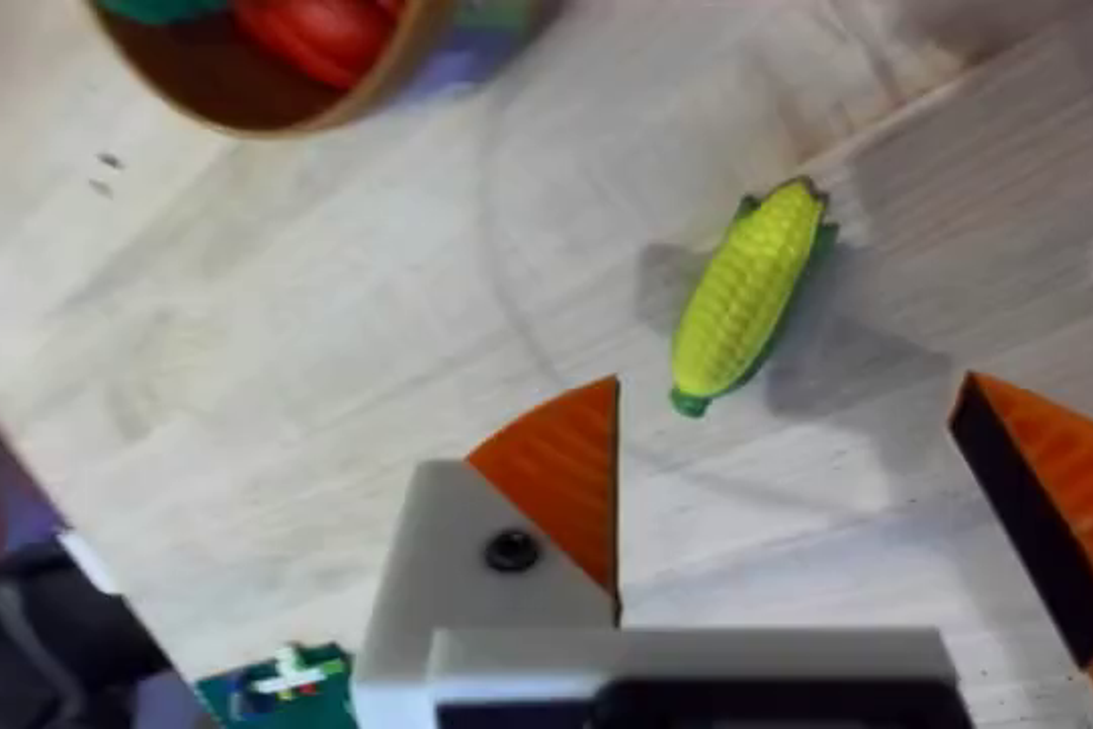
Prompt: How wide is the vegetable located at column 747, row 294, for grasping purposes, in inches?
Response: 1.3 in

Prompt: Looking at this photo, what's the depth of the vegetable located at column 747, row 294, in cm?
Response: That's 25.1 cm.

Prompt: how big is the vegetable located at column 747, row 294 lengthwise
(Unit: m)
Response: It comes to about 0.095 m.

